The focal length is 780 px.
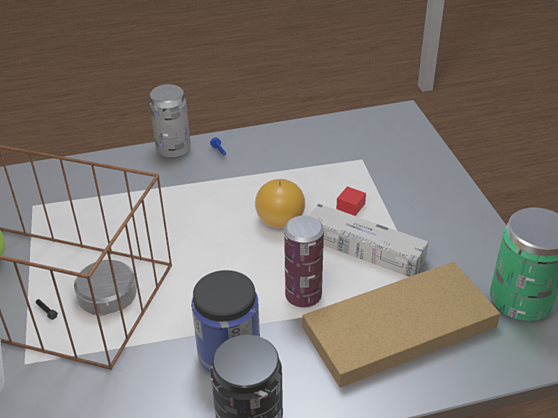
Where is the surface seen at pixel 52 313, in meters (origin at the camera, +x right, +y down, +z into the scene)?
(-0.316, 0.146, 1.082)

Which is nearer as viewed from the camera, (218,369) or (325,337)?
(218,369)

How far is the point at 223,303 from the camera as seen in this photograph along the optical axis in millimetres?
944

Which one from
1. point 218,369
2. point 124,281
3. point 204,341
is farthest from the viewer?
point 124,281

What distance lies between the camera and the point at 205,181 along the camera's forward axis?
132.4 centimetres

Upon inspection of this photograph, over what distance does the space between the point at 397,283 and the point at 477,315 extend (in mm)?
117

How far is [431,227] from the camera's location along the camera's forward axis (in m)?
1.23

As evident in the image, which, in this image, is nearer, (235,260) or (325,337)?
(325,337)

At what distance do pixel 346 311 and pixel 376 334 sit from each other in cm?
5.6

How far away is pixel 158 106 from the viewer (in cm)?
130.6

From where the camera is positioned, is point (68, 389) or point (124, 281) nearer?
point (68, 389)

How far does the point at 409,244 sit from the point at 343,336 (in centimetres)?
19.8

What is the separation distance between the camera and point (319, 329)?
1.03 m

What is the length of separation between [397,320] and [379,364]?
0.07m

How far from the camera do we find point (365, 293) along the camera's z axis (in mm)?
1081

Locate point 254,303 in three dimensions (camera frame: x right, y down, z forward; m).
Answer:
(-0.031, 0.117, 0.959)

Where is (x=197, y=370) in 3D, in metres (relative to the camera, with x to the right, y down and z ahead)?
(-0.107, 0.212, 1.019)

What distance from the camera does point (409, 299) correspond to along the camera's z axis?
1.07m

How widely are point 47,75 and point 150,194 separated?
1.71 meters

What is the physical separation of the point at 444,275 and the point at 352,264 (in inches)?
5.49

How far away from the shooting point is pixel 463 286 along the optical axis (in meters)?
1.09

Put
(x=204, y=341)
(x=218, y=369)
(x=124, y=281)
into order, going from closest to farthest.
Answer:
1. (x=218, y=369)
2. (x=204, y=341)
3. (x=124, y=281)

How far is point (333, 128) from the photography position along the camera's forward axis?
1440 millimetres
